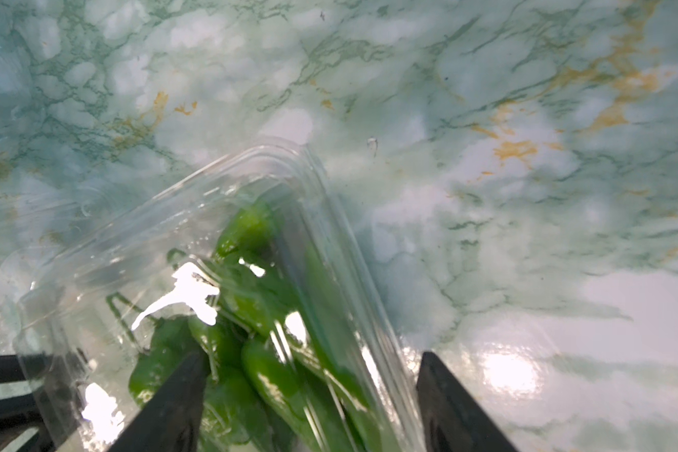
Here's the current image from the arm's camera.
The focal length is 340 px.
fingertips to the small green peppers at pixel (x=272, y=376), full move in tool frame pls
0.4 in to the left, 1.2 in down, 0.8 in forward

